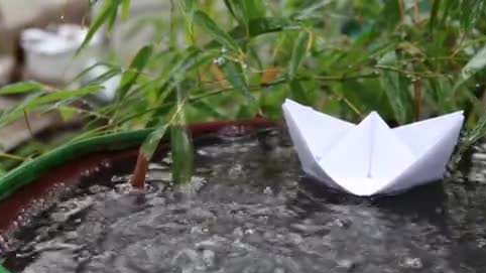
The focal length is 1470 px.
Prompt: How far off is the white paper boat from whoever took this picture, in m?
Response: 1.49

